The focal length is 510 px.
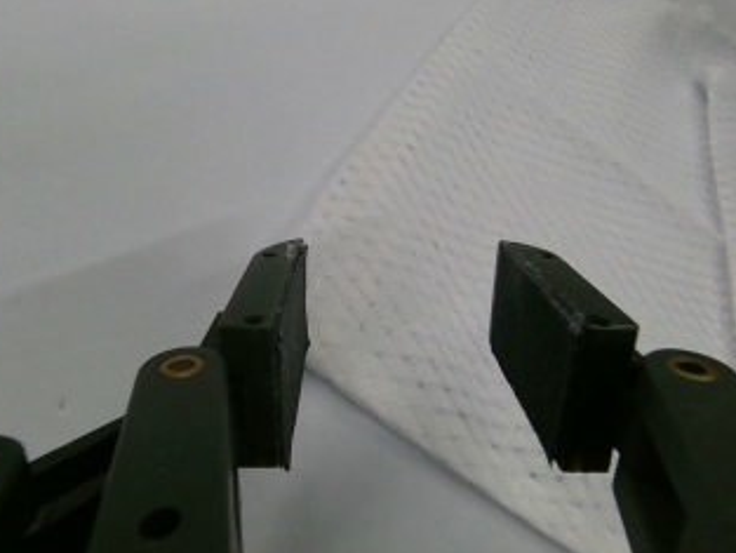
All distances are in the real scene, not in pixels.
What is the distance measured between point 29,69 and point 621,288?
7.72 inches

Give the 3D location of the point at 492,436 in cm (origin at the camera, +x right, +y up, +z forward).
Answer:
(3.5, -4.5, 14.4)

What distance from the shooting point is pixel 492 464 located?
0.462ft

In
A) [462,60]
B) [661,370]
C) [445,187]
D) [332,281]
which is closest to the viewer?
[661,370]

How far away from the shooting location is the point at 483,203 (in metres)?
0.171

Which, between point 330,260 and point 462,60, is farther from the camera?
point 462,60

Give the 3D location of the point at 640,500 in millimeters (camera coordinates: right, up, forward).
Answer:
(37, -31, 71)

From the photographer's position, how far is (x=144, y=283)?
0.125m

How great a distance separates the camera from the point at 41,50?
137mm

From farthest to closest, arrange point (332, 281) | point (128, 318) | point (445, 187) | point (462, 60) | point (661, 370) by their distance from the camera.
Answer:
point (462, 60), point (445, 187), point (332, 281), point (128, 318), point (661, 370)

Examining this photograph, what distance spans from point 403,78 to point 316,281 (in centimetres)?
8.5

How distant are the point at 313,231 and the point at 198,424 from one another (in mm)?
92

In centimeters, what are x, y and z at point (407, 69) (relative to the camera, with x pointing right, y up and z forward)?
(1.4, 7.4, 18.3)

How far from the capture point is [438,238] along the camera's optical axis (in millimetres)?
160

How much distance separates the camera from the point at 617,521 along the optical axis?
148 millimetres

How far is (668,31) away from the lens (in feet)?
0.855

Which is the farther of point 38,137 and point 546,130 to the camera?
point 546,130

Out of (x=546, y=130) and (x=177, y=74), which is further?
(x=546, y=130)

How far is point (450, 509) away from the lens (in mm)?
132

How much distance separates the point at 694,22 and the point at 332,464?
0.297 meters

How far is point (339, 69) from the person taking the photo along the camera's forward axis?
0.563ft

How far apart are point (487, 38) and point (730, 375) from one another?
0.171 metres

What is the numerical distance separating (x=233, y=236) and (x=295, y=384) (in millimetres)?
61
